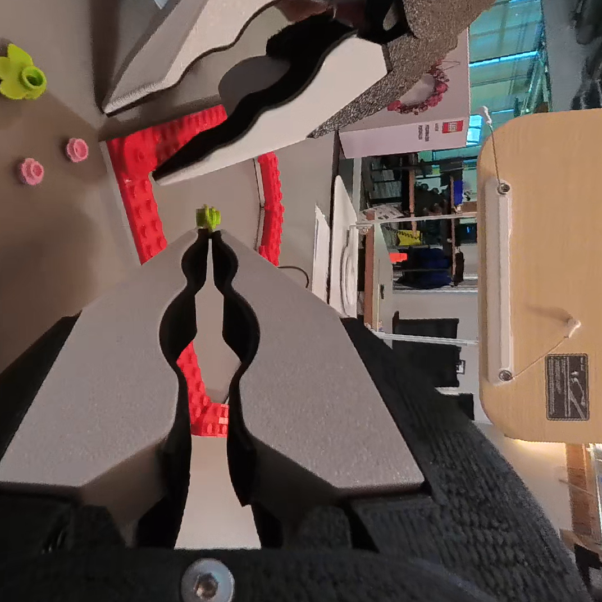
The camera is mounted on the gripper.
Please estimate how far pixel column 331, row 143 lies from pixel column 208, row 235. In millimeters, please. 430
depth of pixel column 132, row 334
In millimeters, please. 87
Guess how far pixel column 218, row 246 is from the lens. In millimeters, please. 121
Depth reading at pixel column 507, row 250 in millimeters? 503
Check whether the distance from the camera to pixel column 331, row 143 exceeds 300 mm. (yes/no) yes
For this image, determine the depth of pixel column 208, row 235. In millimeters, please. 135
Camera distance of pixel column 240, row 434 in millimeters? 74
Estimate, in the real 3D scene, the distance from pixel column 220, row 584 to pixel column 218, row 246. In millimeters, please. 84
